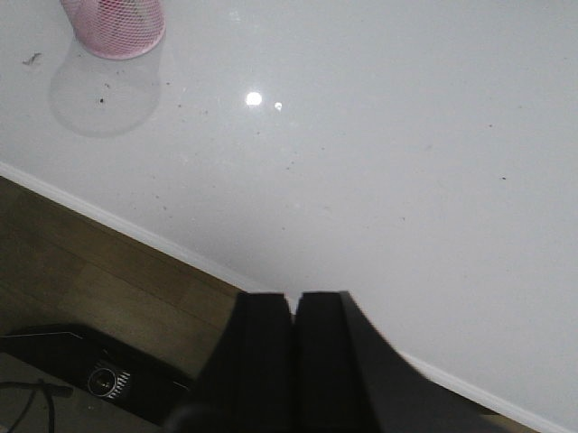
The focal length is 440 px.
Q: What is the direct line distance between the spot at pixel [368, 368] and the spot at pixel [356, 145]? In centimetres, please. No need to be exact. Write numbers in words.
A: thirty-two centimetres
Q: Give me the depth of the spot at pixel [29, 82]. In centimetres, please. No need to be exact. Write numbers in words.
A: thirty-eight centimetres
Q: Answer this for the image: the spot at pixel [368, 368] closer to the camera than the spot at pixel [183, 207]? Reply YES or NO.
A: YES
Q: Tell me how far into the scene the spot at pixel [356, 145] sits, measured from the camera. In centimetres, please. No need to be exact. Write numbers in words.
A: thirty-nine centimetres
Q: Checking: how far is the spot at pixel [337, 108] from my camera right now? In centimetres, please. No need to be exact. Write numbers in words.
A: forty centimetres
Q: What's the camera's distance to the spot at pixel [530, 349]? In centimetres, please. No need to be exact. Write numbers in words.
A: thirty-four centimetres
